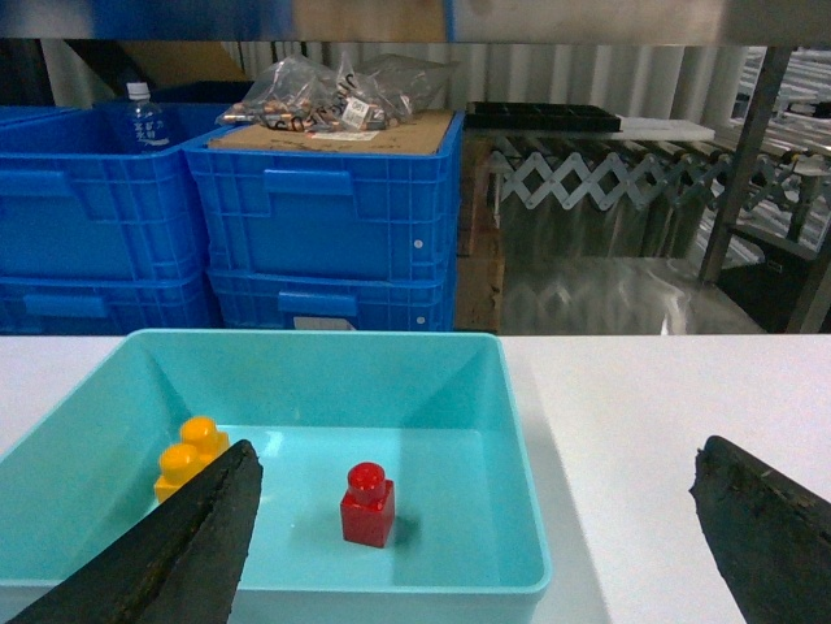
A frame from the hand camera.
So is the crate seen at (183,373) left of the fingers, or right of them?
left
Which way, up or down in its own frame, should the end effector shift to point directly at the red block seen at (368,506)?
down
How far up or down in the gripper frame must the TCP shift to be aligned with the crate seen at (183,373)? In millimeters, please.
196 down
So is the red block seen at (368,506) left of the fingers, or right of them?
left
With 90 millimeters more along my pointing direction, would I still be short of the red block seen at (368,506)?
Yes.
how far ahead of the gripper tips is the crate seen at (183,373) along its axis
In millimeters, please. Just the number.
294
